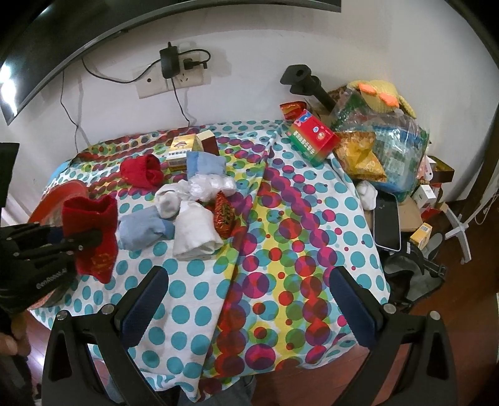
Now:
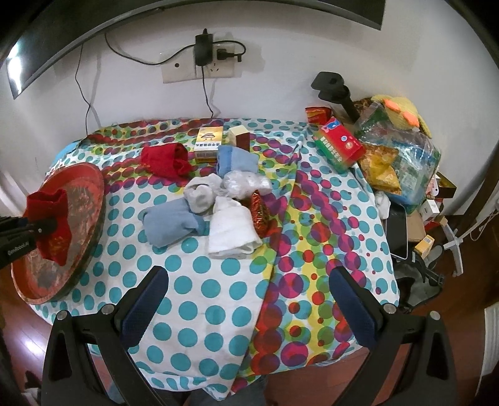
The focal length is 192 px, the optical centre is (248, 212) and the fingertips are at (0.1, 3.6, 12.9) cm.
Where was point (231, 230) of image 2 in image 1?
[190, 231]
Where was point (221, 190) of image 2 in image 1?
[185, 194]
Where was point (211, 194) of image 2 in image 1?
[177, 199]
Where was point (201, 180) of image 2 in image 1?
[169, 186]
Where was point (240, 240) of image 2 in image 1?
[197, 241]
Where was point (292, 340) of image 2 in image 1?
[257, 342]
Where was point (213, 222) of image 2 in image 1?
[176, 225]
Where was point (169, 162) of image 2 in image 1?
[142, 173]
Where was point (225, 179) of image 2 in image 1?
[189, 183]
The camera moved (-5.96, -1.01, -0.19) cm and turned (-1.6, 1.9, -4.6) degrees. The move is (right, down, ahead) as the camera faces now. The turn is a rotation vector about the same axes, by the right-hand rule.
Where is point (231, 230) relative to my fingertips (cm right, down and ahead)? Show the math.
Same point in image 1: (190, 231)
Lens distortion: small
Without the rotation = (190, 231) rotated by (1.6, -1.9, 4.6) degrees = (182, 221)
Disparity in x = 182 - 231 = -49 px
Pixels from centre = 182 - 248 = -66 px
Depth = (focal length * move right - pixels from centre * move ahead) / disparity = (192 * (-5.96) - (-66) * (-0.19)) / (-49) = (-1144.32 - 12.54) / (-49) = -1156.86 / (-49) = 23.6 cm
Right of the camera = (x - centre x) * depth / focal length = (231 - 248) * 23.6 / 192 = -2.1 cm
Down from the camera = (y - centre y) * depth / focal length = (230 - 212) * 23.6 / 192 = 2.2 cm
From the fingertips = (right, down, depth) - fingertips = (-2.1, 2.2, 23.6) - (0.1, 3.6, 12.9) = (-2.2, -1.4, 10.7) cm
Would the fingertips close on that exact spot? no
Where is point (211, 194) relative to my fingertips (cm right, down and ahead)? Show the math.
Same point in image 1: (177, 199)
Lens distortion: too large to triangulate
Depth by eye ~ 26.6 cm
Right of the camera = (x - centre x) * depth / focal length = (211 - 248) * 26.6 / 192 = -5.1 cm
Down from the camera = (y - centre y) * depth / focal length = (194 - 212) * 26.6 / 192 = -2.5 cm
From the fingertips = (right, down, depth) - fingertips = (-5.1, -2.5, 26.6) - (0.1, 3.6, 12.9) = (-5.2, -6.1, 13.7) cm
Would the fingertips close on that exact spot? no
